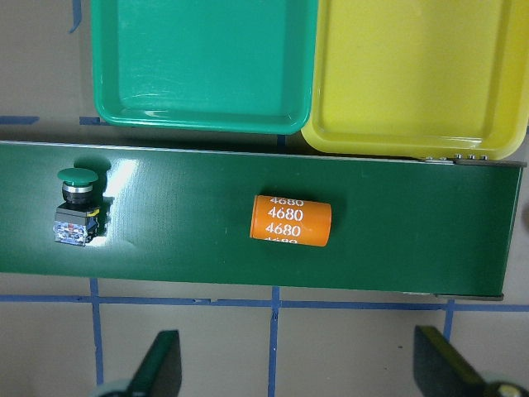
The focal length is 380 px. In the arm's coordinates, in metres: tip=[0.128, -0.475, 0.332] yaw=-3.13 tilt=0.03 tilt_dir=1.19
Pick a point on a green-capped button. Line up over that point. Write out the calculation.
Green-capped button: at (74, 177)
Where the gripper would land: (280, 223)
Gap right in the picture ≈ -0.215 m
Gap up in the picture ≈ 0.051 m
Picture right, in the arm's axes = (cos(yaw), sin(yaw)) = (cos(-3.13), sin(-3.13)) = (-1.000, -0.012)
Picture up, in the arm's axes = (-sin(yaw), cos(yaw)) = (0.012, -1.000)
Move = gap right · picture right + gap up · picture up = -0.215 · (-1.000, -0.012) + 0.051 · (0.012, -1.000) = (0.216, -0.048) m
Target = tip + move = (0.128, -0.475) + (0.216, -0.048) = (0.344, -0.523) m
Length of the move = √(0.216² + (-0.048)²) = 0.221 m
Lined up already (within 0.02 m)? 0.221 ≥ 0.02, so no
